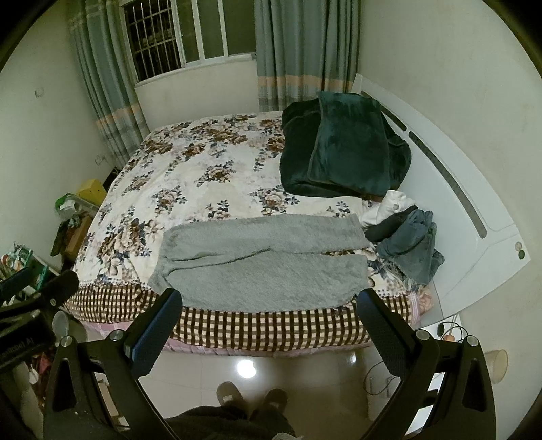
viewer distance to point column 203, row 111 - 178cm.
depth diff point column 256, row 166 - point column 416, row 153 - 32cm.
Distance (point column 189, row 139, point column 342, row 374) - 189cm.
Euclidean point column 416, row 153–point column 256, row 166 - 91cm.
point column 349, row 105 vs point column 189, row 139 nearer - Point column 349, row 105.
